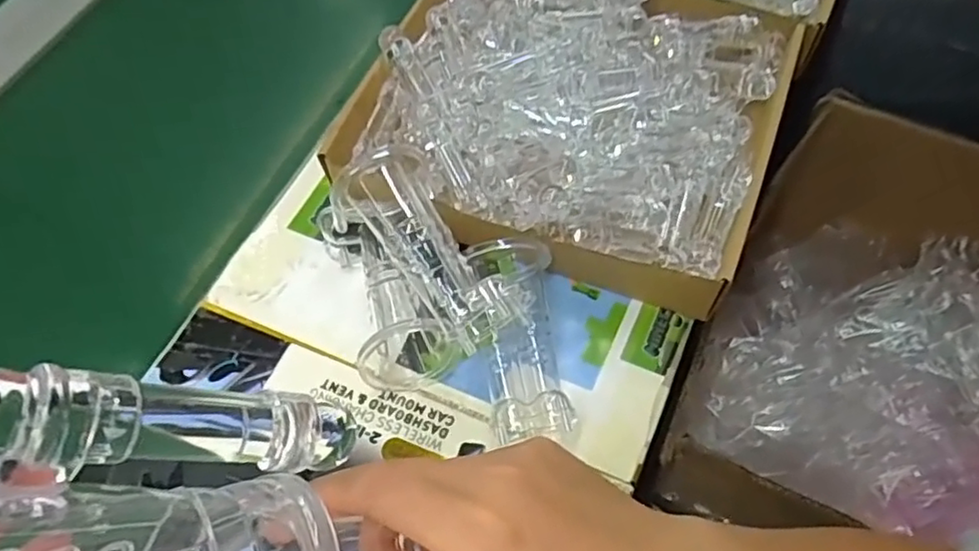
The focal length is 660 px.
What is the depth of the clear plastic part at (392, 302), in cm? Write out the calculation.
Edge pixels: (316, 214), (450, 372)
Physical span ~ 14.3 cm
Apparent span = sqrt((450 - 316)**2 + (372 - 214)**2) = 207 px
Depth = focal length * physical span / apparent span = 660 * 14.3 / 207 = 45.6 cm
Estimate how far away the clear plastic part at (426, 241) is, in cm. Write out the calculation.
Edge pixels: (349, 163), (513, 317)
Physical span ~ 14.9 cm
Apparent span = sqrt((513 - 349)**2 + (317 - 163)**2) = 225 px
Depth = focal length * physical span / apparent span = 660 * 14.9 / 225 = 43.7 cm
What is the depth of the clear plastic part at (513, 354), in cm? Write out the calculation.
Edge pixels: (505, 239), (535, 436)
Physical span ~ 13.3 cm
Apparent span = sqrt((535 - 505)**2 + (436 - 239)**2) = 199 px
Depth = focal length * physical span / apparent span = 660 * 13.3 / 199 = 44.1 cm
